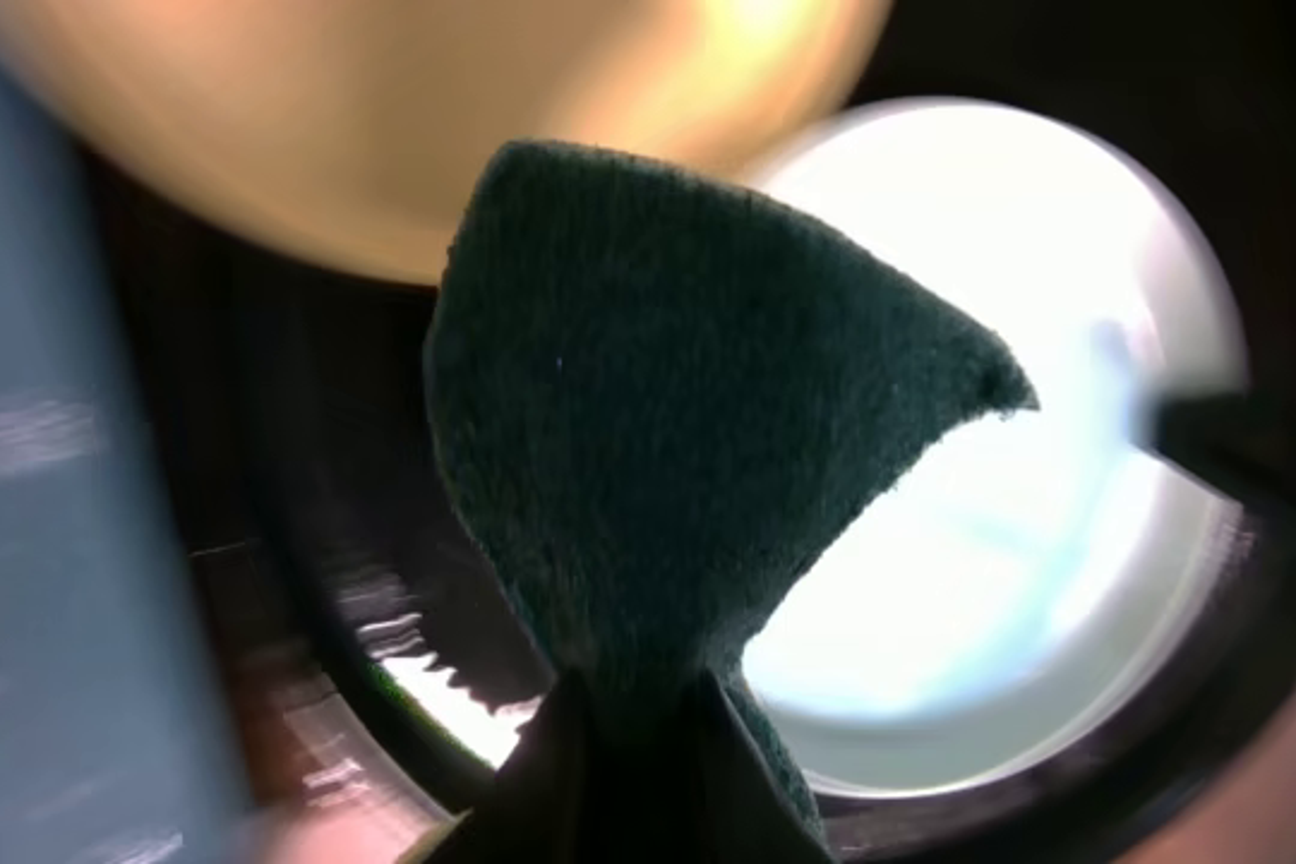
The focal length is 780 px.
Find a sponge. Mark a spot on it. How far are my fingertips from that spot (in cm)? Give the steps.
Where the fingertips would meet: pixel (628, 709), depth ~ 9.5 cm
Sponge: pixel (702, 375), depth ~ 8.7 cm
Forward = object depth - fingertip depth = 8.7 - 9.5 = -0.8 cm
Right of the fingertips ~ 0.8 cm
Down from the fingertips ~ -4.0 cm
Total distance = sqrt(forward**2 + right**2 + down**2) = sqrt((-0.8)**2 + 0.8**2 + (-4.0)**2) = 4.2 cm
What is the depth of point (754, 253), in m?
0.088
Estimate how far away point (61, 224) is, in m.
0.165
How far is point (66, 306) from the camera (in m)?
0.168
